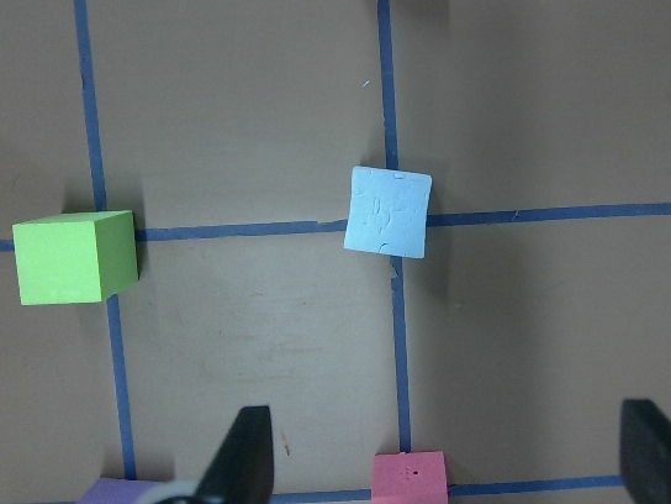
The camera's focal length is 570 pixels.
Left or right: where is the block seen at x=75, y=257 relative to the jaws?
I'm going with left.
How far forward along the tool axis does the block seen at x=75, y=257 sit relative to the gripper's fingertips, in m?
Roughly 0.249 metres.
